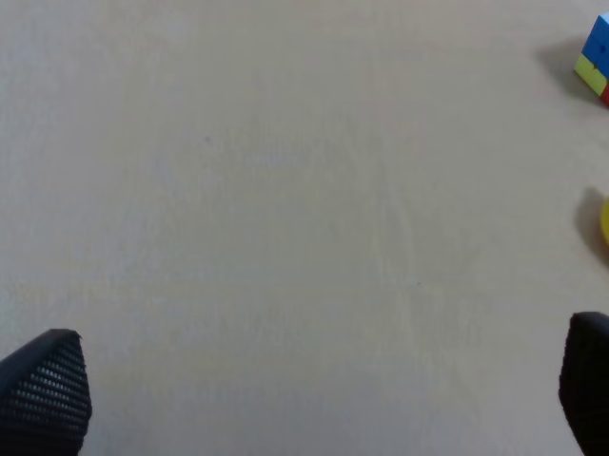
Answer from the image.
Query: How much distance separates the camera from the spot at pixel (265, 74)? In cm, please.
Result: 50.0 cm
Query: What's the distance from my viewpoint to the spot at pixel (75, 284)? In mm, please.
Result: 394 mm
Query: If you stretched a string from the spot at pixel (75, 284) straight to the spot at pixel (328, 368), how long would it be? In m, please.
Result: 0.179 m
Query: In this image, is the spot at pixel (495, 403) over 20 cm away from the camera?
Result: yes
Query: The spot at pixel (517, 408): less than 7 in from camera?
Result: no
